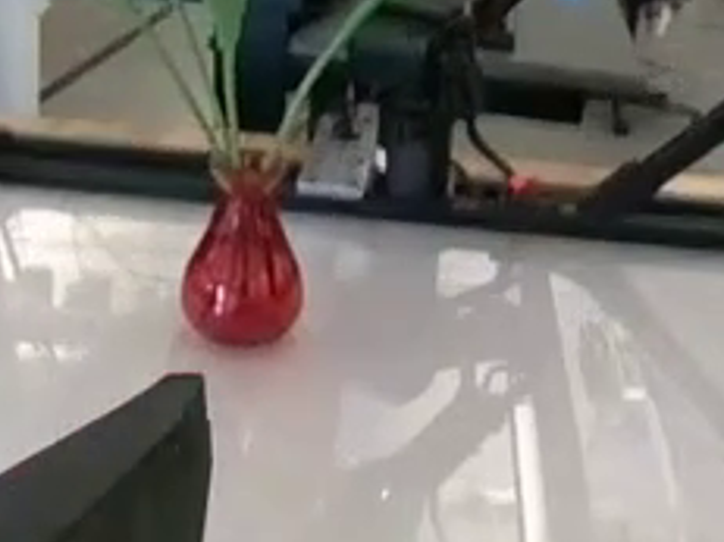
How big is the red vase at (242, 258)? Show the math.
True size ≈ 9.6 cm
Edge pixels: (242, 170), (242, 346)
Size in the image = 346 - 170 = 176 px
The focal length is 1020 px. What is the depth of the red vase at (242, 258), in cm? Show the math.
Distance = focal length * true size / size in the image = 1020 * 9.6 / 176 = 55.6 cm
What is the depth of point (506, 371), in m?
0.56
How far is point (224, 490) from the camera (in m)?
0.45
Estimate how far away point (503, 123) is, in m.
0.94
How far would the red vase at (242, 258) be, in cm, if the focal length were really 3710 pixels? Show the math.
Distance = focal length * true size / size in the image = 3710 * 9.6 / 176 = 202.4 cm
